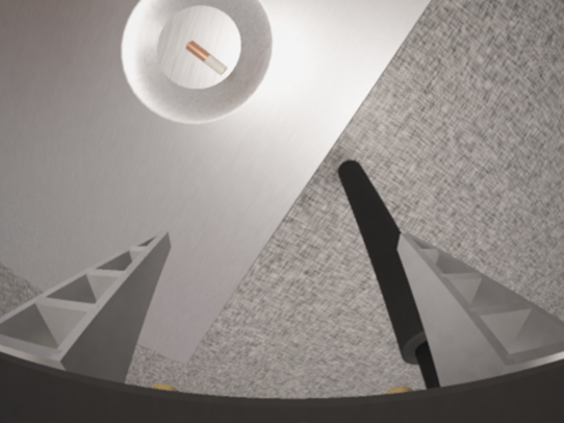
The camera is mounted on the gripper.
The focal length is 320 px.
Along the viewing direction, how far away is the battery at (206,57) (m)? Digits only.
0.269

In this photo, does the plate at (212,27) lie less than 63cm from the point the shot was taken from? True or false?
true

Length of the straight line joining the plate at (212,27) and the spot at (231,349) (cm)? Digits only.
159.3

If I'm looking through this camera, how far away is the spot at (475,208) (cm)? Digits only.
118.0

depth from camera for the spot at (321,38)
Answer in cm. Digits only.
27.3

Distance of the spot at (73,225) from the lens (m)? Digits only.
0.369

